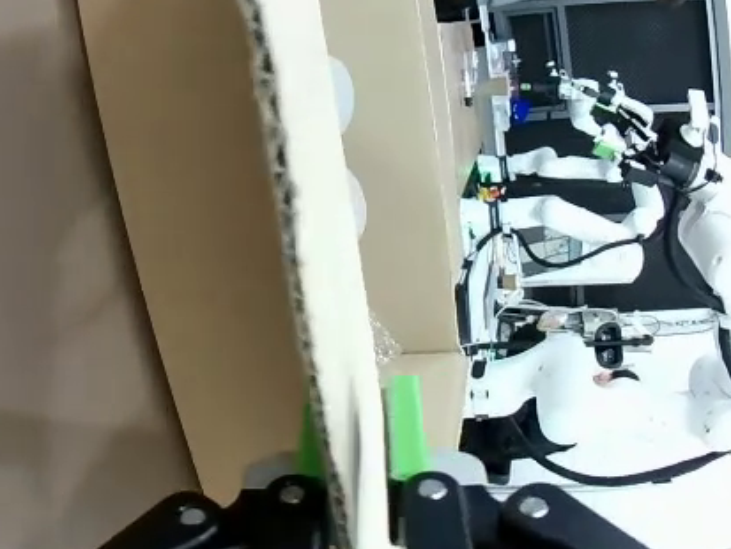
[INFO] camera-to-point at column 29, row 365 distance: 20.3 centimeters
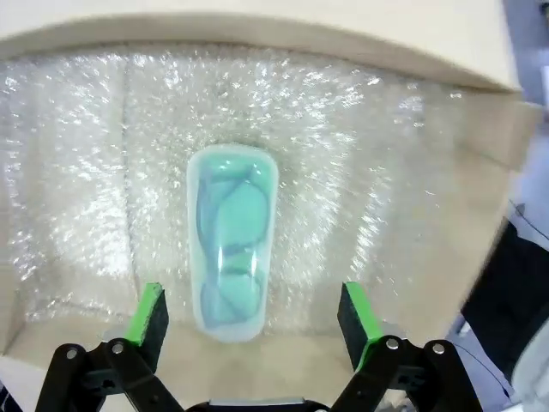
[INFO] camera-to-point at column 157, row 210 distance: 22.8 centimeters
